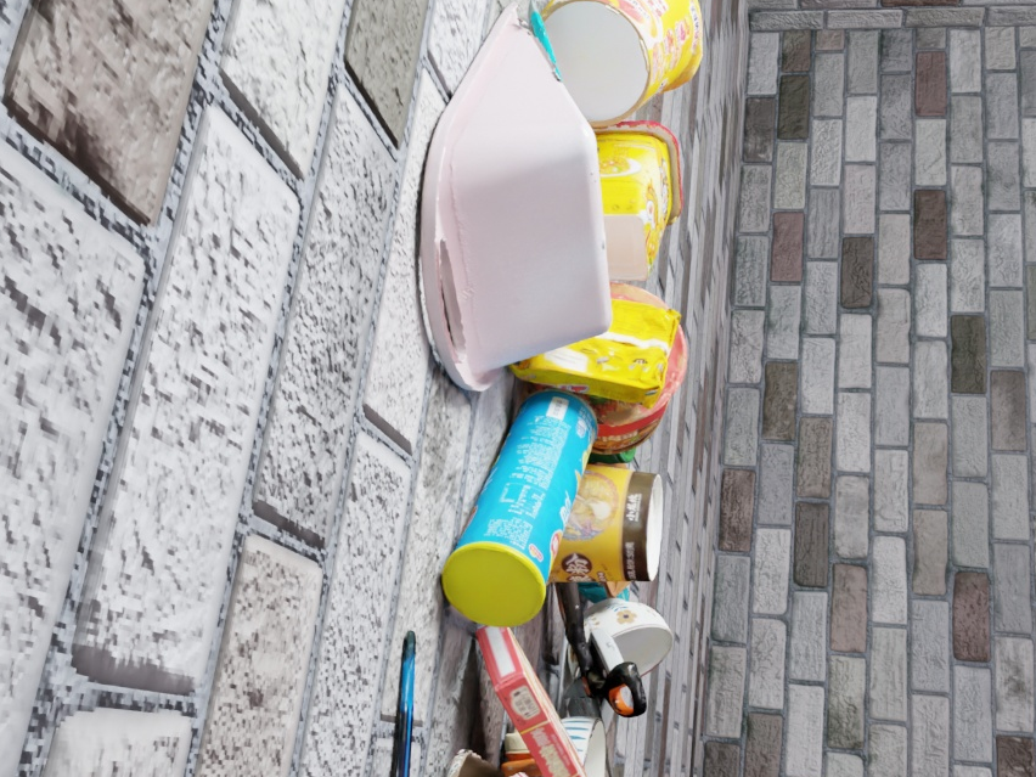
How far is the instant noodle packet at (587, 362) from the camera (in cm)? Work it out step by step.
Edges: (511, 366), (657, 395)
Actual size parallel to the image plane ≈ 12.3 cm
Size in pixels = sqrt((657 - 511)^2 + (395 - 366)^2) = 149 px
Focal length ≈ 1120 px
Depth = focal length * actual size / size in pixels = 1120 * 12.3 / 149 = 92.5 cm
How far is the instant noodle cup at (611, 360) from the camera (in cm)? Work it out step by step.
Edges: (542, 387), (643, 289)
Actual size parallel to the image plane ≈ 12.6 cm
Size in pixels = sqrt((643 - 542)^2 + (387 - 289)^2) = 141 px
Depth = focal length * actual size / size in pixels = 1120 * 12.6 / 141 = 100.1 cm
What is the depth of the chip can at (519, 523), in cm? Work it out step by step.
Edges: (554, 390), (482, 625)
Actual size parallel to the image plane ≈ 18.4 cm
Size in pixels = sqrt((554 - 482)^2 + (625 - 390)^2) = 246 px
Depth = focal length * actual size / size in pixels = 1120 * 18.4 / 246 = 83.8 cm
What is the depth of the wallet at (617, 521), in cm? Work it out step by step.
Edges: (610, 465), (610, 594)
Actual size parallel to the image plane ≈ 13.4 cm
Size in pixels = 594 - 465 = 129 px
Depth = focal length * actual size / size in pixels = 1120 * 13.4 / 129 = 116.3 cm
